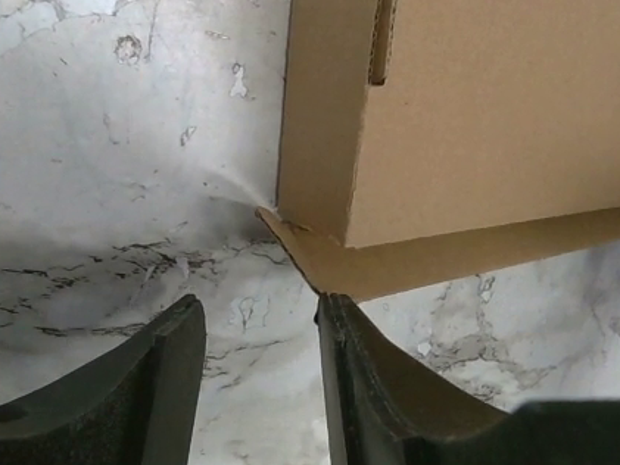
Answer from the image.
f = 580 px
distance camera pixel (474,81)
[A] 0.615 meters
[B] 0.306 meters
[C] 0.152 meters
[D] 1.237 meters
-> C
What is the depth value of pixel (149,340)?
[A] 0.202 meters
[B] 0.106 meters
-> B
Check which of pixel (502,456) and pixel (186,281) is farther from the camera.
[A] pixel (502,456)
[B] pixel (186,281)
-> B
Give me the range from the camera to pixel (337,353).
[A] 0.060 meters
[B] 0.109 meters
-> B
